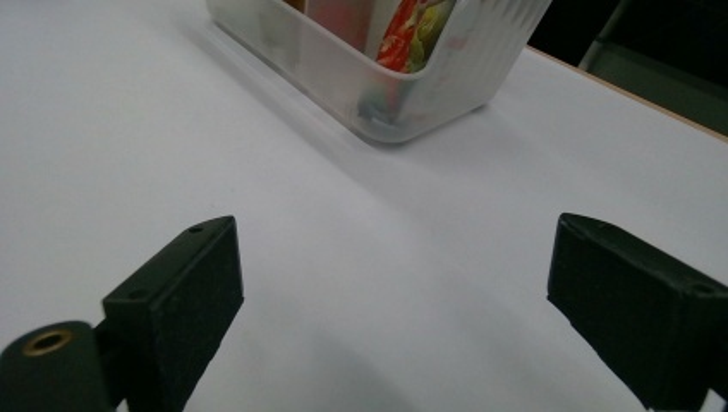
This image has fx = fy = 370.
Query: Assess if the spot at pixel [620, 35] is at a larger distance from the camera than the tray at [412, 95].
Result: yes
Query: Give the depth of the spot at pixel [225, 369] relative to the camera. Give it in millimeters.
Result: 126 millimeters
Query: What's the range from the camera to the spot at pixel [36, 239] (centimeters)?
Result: 14.6 centimeters
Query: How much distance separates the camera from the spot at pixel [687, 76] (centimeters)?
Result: 134.5 centimeters
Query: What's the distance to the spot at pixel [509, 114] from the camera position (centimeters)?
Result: 28.1 centimeters
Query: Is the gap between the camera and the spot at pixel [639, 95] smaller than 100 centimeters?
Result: no
